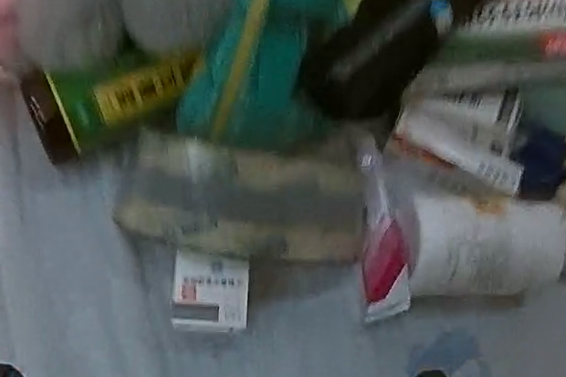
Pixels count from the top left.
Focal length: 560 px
(1) how wide the small white card packet near x=210, y=290 is, in inches?
Solution: 1.2
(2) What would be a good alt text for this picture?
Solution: A blurry pile of assorted boxes, packets and containers on a pale surface.
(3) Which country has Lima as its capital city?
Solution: Peru
(4) What is the distance between the camera and the thing near x=496, y=236, in inches?
Solution: 8.7
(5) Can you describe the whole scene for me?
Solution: A blurry view shows a jumble of packages and other items on a pale bluish-grey surface. There is a green and yellow box, a teal item with a yellow stripe, a clear-looking package with tan and grey bands, and a white cylindrical container lying on its side. A small white box and a clear packet with something pinkish-red inside sit nearer the front.
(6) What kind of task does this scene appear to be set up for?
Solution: Picking up or sorting assorted items
